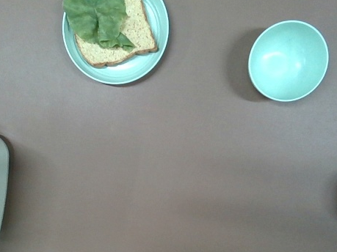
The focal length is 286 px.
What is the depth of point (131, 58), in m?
0.551
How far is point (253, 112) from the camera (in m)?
0.561
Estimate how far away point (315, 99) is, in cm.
54.8
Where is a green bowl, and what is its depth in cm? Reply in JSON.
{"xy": [287, 60], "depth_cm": 52.9}
